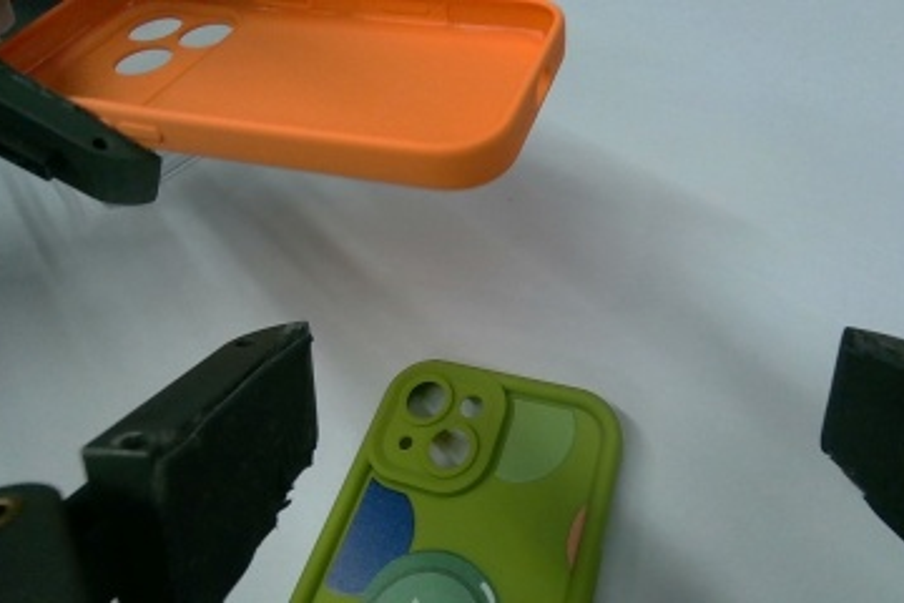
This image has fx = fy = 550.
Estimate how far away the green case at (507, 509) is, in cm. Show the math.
Real span ≈ 7.4 cm
Edges: (347, 476), (603, 529)
Span in the image = √((603 - 347)² + (529 - 476)²) = 261 px
Distance = focal length · real span / span in the image = 550 · 7.4 / 261 = 15.6 cm
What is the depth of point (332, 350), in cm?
20.2
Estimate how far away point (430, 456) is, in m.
0.159
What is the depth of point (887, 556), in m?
0.136
